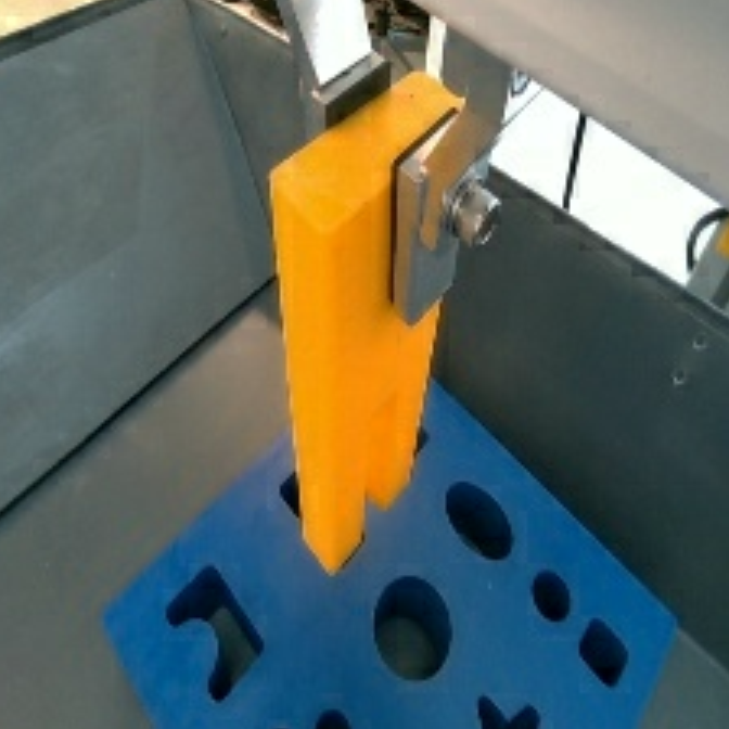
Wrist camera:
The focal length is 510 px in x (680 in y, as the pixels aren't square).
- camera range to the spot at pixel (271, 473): 13 in
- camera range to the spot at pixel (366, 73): 5 in
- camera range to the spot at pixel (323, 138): 5 in
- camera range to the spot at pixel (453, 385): 16 in
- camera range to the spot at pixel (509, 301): 14 in
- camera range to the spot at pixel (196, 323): 17 in
